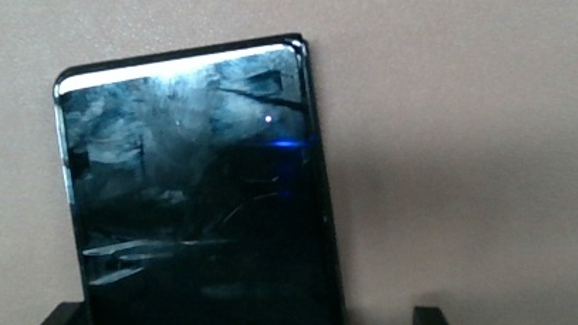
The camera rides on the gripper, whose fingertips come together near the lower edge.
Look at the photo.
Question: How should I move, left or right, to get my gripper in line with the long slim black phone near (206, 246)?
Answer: Left

